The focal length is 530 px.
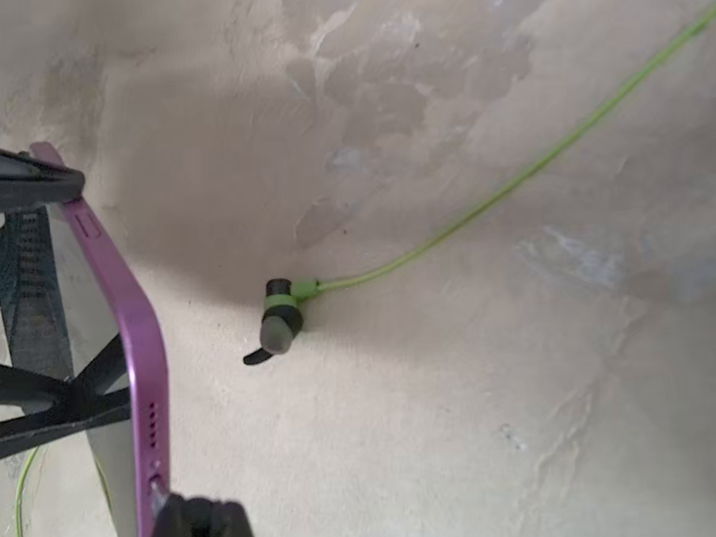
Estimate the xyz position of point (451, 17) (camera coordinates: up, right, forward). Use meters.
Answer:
(0.076, 0.027, 0.185)

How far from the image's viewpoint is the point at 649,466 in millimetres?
154

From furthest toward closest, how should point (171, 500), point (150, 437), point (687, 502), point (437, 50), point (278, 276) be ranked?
point (278, 276) > point (437, 50) > point (687, 502) > point (150, 437) > point (171, 500)

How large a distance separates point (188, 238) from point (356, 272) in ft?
0.282

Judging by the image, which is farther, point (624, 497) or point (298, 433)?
point (298, 433)

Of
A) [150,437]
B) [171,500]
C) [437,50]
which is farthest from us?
[437,50]

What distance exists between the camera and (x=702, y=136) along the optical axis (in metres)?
0.155

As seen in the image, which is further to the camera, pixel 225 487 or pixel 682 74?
pixel 225 487

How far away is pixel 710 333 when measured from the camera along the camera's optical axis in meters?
0.151

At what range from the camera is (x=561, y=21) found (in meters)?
0.170

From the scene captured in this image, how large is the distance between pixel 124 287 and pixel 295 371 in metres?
0.094

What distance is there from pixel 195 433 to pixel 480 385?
0.118 metres

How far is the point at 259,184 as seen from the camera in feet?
0.711

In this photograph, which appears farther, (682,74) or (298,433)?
(298,433)

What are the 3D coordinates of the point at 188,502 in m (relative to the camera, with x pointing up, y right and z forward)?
(-0.038, -0.030, 0.091)

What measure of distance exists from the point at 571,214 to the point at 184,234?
0.150 meters

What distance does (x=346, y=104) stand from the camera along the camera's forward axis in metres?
0.201

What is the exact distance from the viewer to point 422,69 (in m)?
0.188

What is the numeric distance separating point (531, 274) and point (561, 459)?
0.045m

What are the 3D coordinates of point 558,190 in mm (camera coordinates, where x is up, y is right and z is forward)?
(20, 51, 167)

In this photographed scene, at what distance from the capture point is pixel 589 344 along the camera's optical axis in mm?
161

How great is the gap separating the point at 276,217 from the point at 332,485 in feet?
0.305

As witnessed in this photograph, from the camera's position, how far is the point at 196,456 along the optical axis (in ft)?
0.722
